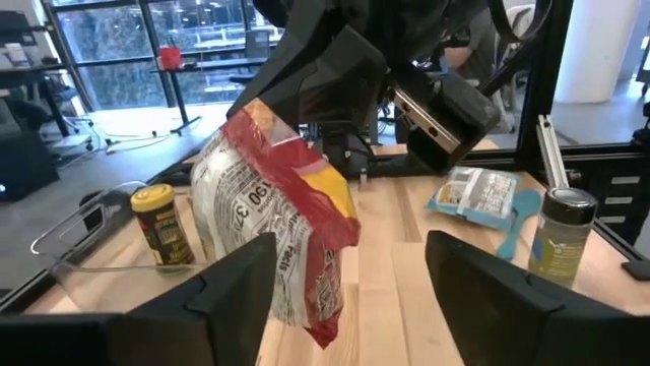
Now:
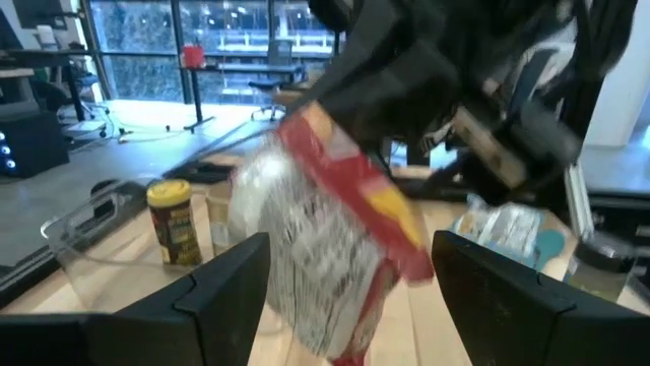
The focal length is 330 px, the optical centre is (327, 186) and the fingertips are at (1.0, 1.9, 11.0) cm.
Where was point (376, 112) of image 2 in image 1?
[315, 99]
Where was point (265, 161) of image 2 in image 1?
[212, 156]
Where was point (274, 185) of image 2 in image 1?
[221, 177]
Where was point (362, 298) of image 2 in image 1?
[303, 266]
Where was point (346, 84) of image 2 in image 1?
[286, 75]
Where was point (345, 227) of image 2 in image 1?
[284, 206]
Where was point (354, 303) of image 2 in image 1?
[298, 271]
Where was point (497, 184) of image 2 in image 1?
[442, 154]
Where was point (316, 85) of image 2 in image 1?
[258, 80]
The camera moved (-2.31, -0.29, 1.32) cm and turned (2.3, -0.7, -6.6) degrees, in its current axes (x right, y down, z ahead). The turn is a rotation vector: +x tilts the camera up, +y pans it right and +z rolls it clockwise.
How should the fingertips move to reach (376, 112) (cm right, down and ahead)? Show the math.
In image 1: (315, 99)
Lens distortion: small
With the camera's turn undone = (315, 99) rotated by (-2.3, 0.7, 6.6) degrees = (328, 112)
Shift in x = 328 - 376 = -48 px
Pixels from centre = 328 - 327 = 1 px
Depth = (focal length × move right - pixels from centre × move ahead) / shift = (330 × (-2.31) - 1 × 1.32) / (-48) = (-762.3 - 1.32) / (-48) = -763.62 / (-48) = 15.9 cm
Right of the camera = (x - centre x) × depth / focal length = (376 - 327) × 15.9 / 330 = 2.4 cm
Down from the camera = (y - centre y) × depth / focal length = (112 - 186) × 15.9 / 330 = -3.6 cm
From the fingertips = (right, down, depth) - fingertips = (2.4, -3.6, 15.9) - (1.0, 1.9, 11.0) = (1.4, -5.5, 4.9) cm
If I closed now, would that point be between the fingertips? no
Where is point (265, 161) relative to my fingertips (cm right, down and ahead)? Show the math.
In image 1: (212, 156)
Lens distortion: small
With the camera's turn undone = (212, 156) rotated by (-2.3, 0.7, 6.6) degrees = (220, 157)
Shift in x = 220 - 265 = -45 px
Pixels from centre = 220 - 327 = -107 px
Depth = (focal length × move right - pixels from centre × move ahead) / shift = (330 × (-2.31) - (-107) × 1.32) / (-45) = (-762.3 - (-141.24)) / (-45) = -621.06 / (-45) = 13.8 cm
Right of the camera = (x - centre x) × depth / focal length = (265 - 327) × 13.8 / 330 = -2.6 cm
Down from the camera = (y - centre y) × depth / focal length = (161 - 186) × 13.8 / 330 = -1.0 cm
From the fingertips = (right, down, depth) - fingertips = (-2.6, -1.0, 13.8) - (1.0, 1.9, 11.0) = (-3.6, -2.9, 2.8) cm
If I closed now, would that point be between the fingertips? no
